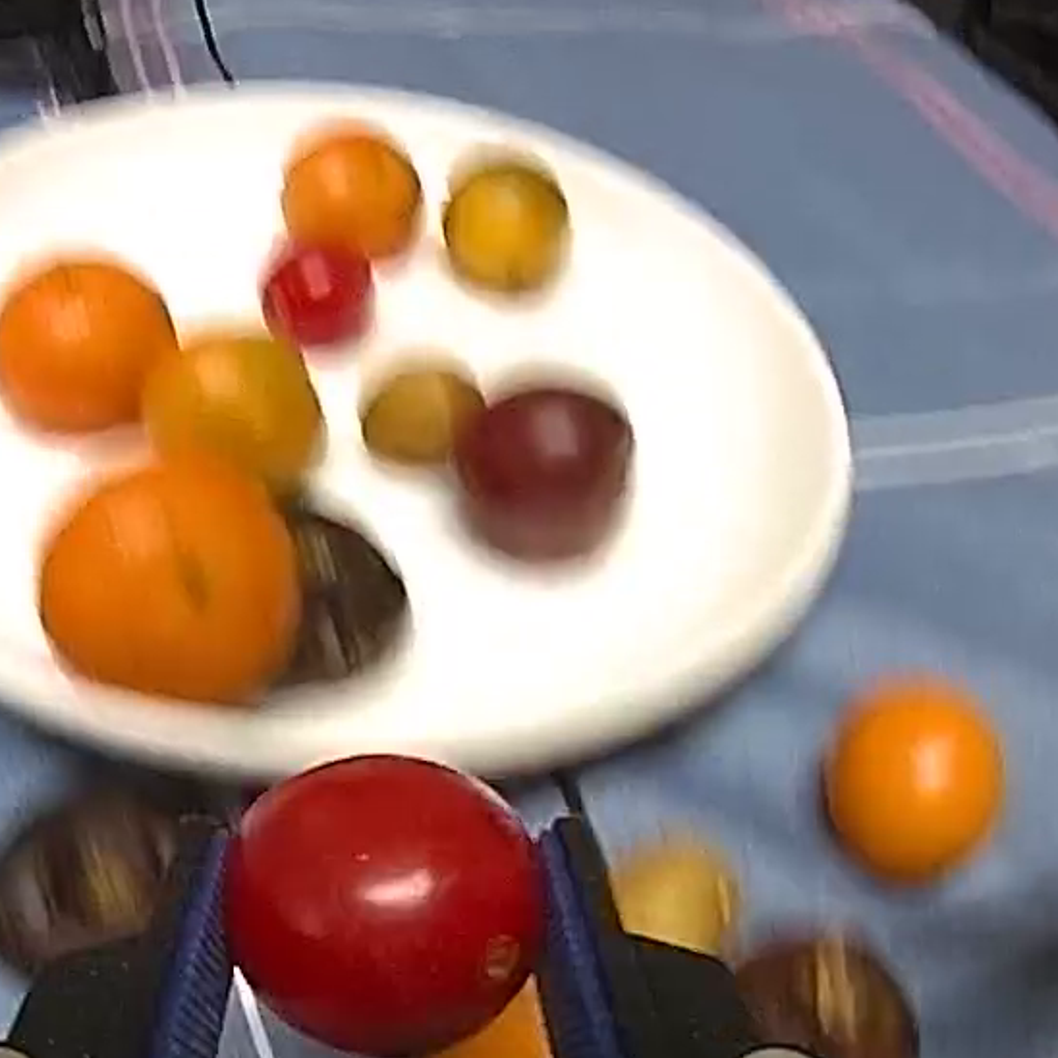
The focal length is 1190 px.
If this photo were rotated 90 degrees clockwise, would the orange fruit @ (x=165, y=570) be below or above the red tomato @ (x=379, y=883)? above
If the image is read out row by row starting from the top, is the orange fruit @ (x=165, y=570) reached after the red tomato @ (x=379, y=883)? no
